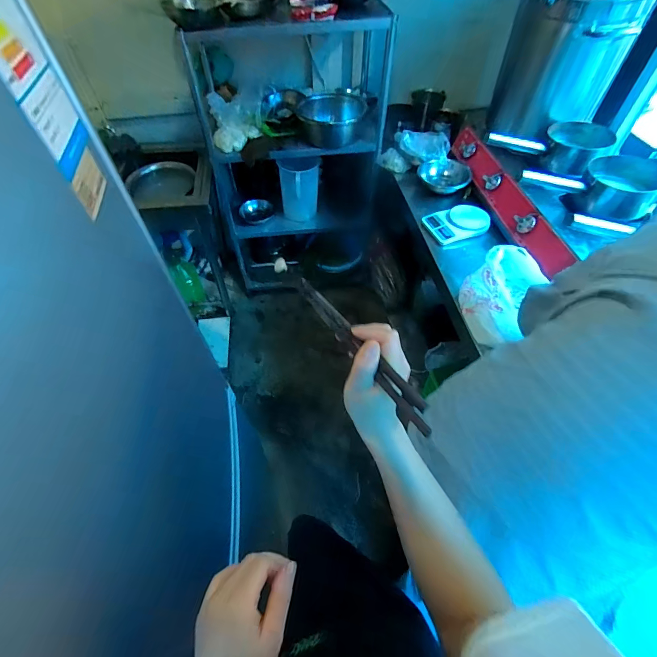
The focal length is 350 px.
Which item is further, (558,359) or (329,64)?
(329,64)

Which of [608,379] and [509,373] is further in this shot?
[509,373]

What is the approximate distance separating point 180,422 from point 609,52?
58.57 inches

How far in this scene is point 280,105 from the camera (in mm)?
1420

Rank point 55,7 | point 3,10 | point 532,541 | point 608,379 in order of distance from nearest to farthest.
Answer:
point 3,10, point 608,379, point 532,541, point 55,7

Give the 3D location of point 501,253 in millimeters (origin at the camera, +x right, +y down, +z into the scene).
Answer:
(439, -192, 909)

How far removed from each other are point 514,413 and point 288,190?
4.583 ft

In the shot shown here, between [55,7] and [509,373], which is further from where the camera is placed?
[55,7]

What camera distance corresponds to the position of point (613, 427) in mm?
366

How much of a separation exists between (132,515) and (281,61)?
1695 mm

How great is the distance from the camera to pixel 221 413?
0.755m

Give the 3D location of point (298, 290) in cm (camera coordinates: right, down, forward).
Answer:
(-17.3, -20.7, 190.0)

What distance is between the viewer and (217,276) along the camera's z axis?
1.712m

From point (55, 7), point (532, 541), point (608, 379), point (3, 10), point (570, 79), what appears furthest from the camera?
point (55, 7)

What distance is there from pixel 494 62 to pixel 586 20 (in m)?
0.610

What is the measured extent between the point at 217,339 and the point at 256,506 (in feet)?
2.760

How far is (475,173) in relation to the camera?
1.251m

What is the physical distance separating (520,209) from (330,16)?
822mm

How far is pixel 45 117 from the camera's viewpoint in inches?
11.01

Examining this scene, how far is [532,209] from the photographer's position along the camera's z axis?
3.439ft

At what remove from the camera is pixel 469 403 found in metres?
0.512

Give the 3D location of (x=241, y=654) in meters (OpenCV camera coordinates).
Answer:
(-0.068, 0.249, 0.257)

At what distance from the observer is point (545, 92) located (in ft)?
3.656
